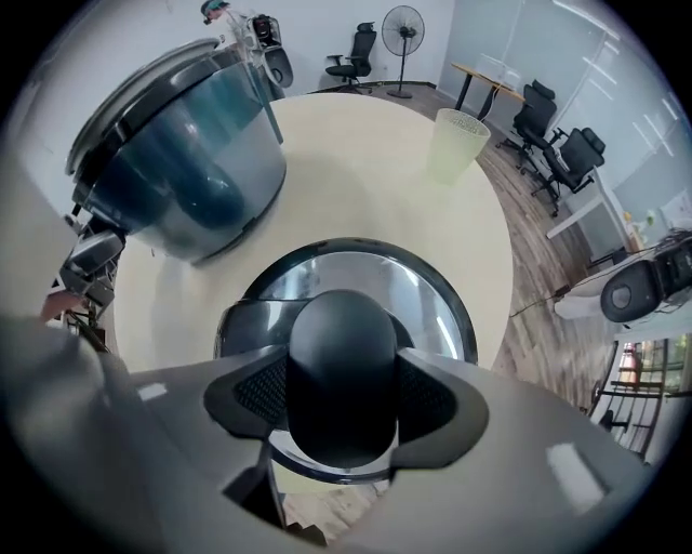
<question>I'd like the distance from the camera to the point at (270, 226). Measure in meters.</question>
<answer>Roughly 0.208 m.</answer>
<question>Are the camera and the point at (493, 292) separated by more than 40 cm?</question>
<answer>No.</answer>
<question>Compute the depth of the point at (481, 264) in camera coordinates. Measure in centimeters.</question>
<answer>Roughly 18.0 cm.</answer>
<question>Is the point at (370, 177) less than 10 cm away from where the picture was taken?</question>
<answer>No.</answer>
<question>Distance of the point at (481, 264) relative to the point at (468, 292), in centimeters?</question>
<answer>Roughly 4.7 cm.</answer>
